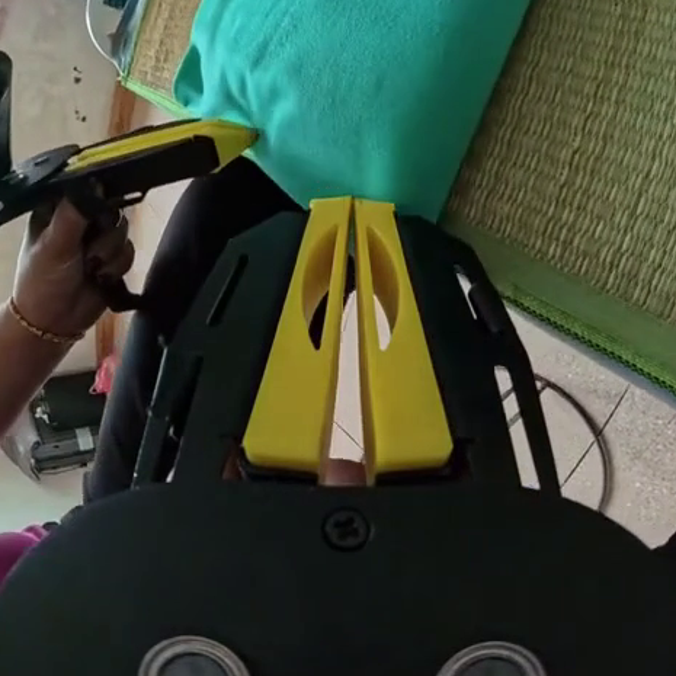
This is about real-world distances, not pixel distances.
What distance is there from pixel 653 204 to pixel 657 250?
2.1cm

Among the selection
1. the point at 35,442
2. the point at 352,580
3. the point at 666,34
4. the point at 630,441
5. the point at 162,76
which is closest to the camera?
the point at 352,580

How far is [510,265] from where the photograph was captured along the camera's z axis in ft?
0.643

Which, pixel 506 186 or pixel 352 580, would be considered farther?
pixel 506 186

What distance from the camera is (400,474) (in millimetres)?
70

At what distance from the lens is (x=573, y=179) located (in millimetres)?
165

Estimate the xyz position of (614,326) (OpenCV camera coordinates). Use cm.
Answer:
(12.6, 0.2, 16.6)

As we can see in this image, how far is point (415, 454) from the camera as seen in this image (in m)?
0.069

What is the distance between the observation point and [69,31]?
193.6cm

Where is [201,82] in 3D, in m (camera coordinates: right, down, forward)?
(-0.141, -0.243, 0.336)

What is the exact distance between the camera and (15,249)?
2662 mm

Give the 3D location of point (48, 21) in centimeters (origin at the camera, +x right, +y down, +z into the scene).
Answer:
(-207.1, -196.5, 180.0)

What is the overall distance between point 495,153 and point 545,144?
29 mm

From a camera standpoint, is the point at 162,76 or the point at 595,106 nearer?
the point at 595,106

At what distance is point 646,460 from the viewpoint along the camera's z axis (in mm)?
701

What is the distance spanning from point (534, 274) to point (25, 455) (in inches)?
173.35

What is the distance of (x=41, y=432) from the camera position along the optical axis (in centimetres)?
322.9

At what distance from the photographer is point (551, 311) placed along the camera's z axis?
0.189m

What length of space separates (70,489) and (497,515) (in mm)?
4616

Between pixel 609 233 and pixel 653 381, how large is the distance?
74 millimetres

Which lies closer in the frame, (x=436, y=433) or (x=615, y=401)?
(x=436, y=433)

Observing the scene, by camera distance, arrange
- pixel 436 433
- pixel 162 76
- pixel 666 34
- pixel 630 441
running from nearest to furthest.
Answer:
pixel 436 433, pixel 666 34, pixel 162 76, pixel 630 441

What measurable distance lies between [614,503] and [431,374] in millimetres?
969
